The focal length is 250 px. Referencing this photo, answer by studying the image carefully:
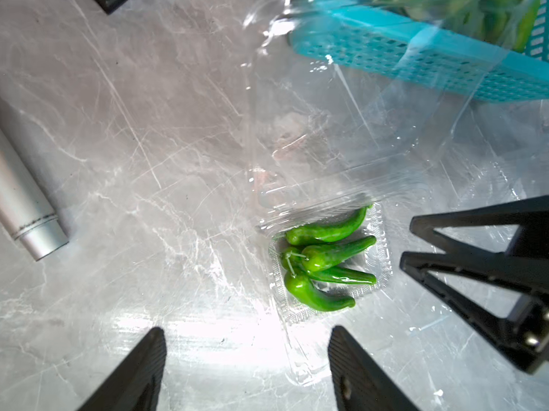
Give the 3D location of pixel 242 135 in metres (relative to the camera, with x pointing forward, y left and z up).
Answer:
(0.241, 0.033, 0.065)

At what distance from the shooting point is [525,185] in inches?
14.45

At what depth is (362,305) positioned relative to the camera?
29.1 cm

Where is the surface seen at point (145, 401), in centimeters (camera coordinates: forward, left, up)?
(7.4, 4.0, -5.7)

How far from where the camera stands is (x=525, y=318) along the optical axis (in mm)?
161

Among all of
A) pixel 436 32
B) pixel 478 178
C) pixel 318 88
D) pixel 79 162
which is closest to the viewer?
pixel 436 32

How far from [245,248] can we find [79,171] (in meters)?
0.16

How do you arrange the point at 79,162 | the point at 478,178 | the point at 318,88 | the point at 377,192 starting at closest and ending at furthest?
the point at 79,162
the point at 318,88
the point at 377,192
the point at 478,178

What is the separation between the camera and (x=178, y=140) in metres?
0.22

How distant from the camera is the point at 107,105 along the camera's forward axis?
0.20m

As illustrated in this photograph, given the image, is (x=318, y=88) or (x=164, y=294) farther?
(x=318, y=88)

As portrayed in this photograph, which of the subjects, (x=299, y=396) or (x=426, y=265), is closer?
(x=426, y=265)

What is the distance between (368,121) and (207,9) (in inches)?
7.77

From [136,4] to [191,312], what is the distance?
10.59 inches

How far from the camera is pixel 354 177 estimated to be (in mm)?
283

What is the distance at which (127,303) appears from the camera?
21.2 centimetres

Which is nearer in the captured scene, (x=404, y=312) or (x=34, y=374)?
(x=34, y=374)

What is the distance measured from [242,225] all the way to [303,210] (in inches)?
2.61

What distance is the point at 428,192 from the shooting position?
0.32m

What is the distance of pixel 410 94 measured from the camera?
303 millimetres

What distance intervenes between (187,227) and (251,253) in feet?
0.22

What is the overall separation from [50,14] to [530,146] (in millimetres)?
562

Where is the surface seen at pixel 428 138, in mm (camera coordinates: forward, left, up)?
(313, -180, 76)
